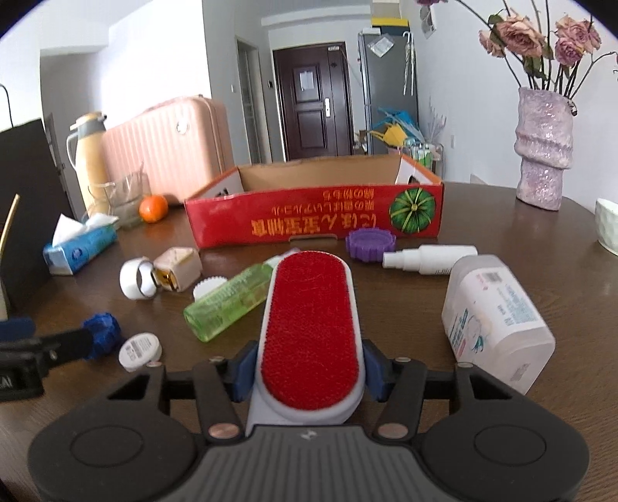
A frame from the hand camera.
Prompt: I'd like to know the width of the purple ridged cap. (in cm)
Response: Somewhere near 5.2cm.

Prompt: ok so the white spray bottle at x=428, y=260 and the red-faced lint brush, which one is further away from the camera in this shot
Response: The white spray bottle, by depth.

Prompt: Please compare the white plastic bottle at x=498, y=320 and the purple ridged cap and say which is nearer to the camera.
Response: It's the white plastic bottle.

